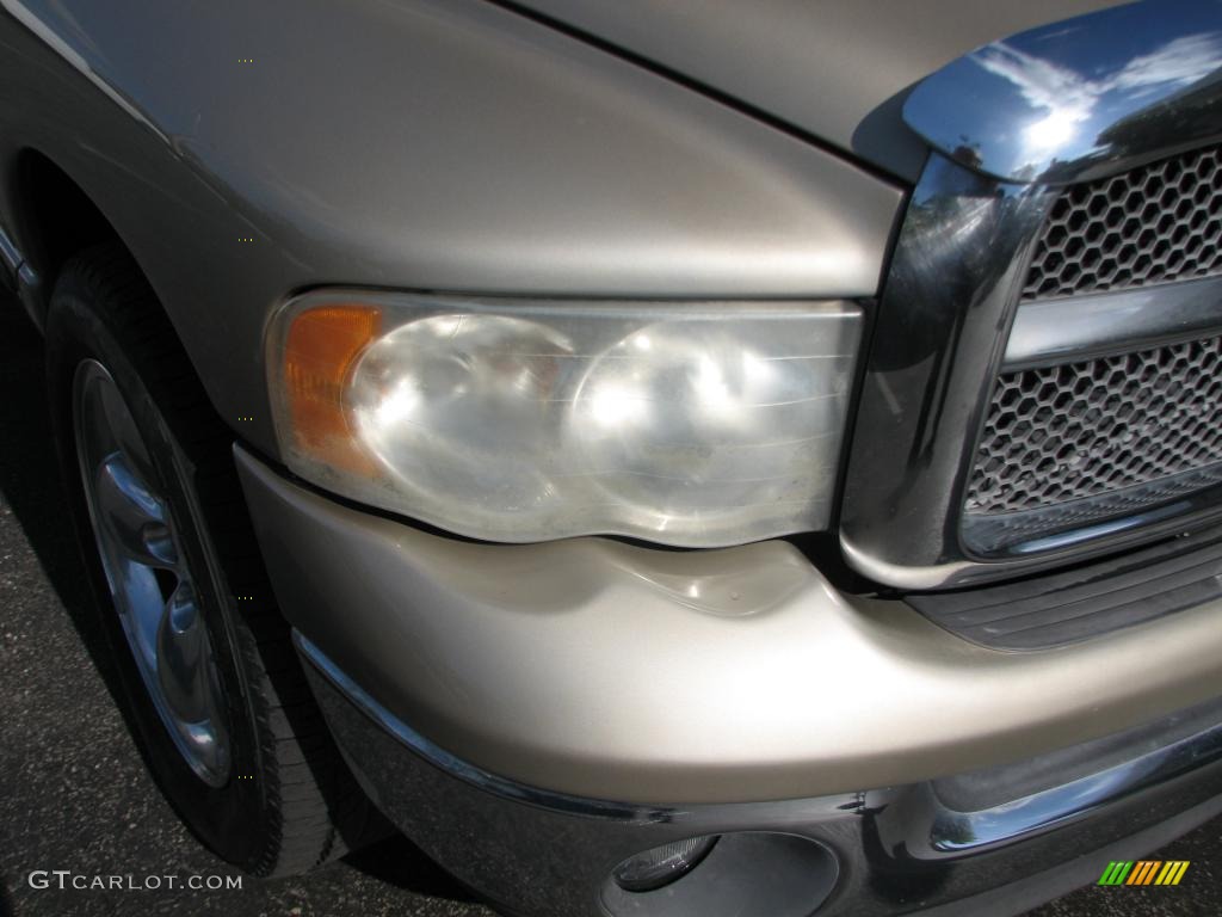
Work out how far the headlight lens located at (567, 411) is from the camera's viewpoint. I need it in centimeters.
151.6 cm
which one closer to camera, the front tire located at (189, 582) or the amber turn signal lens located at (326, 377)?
The amber turn signal lens
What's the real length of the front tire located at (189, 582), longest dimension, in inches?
29.0 in
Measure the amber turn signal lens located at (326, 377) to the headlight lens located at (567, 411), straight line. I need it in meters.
0.212 m
